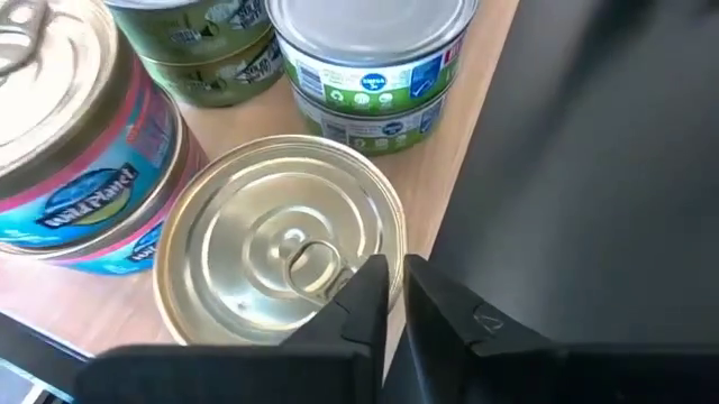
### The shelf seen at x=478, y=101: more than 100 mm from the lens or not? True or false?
True

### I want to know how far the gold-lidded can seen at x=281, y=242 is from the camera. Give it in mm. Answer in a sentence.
The depth is 130 mm.

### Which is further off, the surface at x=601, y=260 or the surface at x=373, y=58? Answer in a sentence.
The surface at x=601, y=260 is the more distant one.

